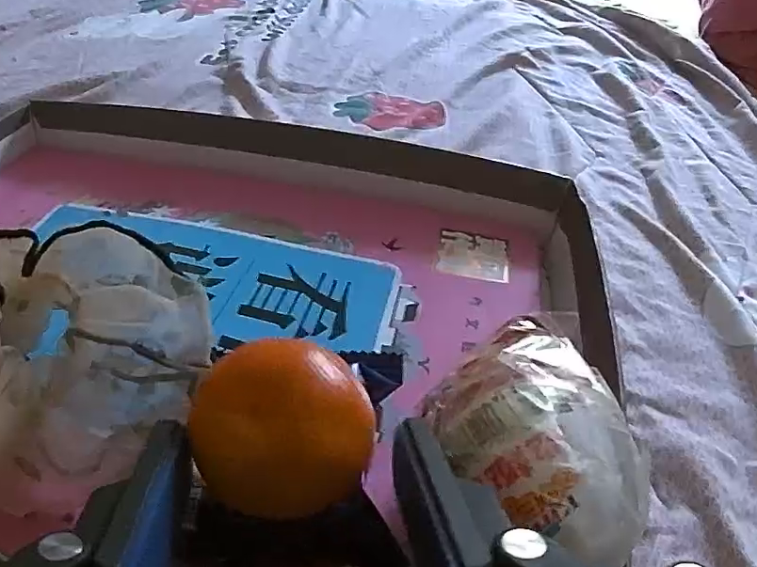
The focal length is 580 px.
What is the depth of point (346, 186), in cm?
27.7
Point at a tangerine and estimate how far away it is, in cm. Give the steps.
Location: (283, 419)
Opposite edges: (187, 429), (375, 429)
Span in pixels = 375 - 187 = 188 px
Real span ~ 3.7 cm
Depth = focal length * real span / span in pixels = 580 * 3.7 / 188 = 11.4 cm
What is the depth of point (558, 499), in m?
0.099
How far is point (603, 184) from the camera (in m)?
0.304
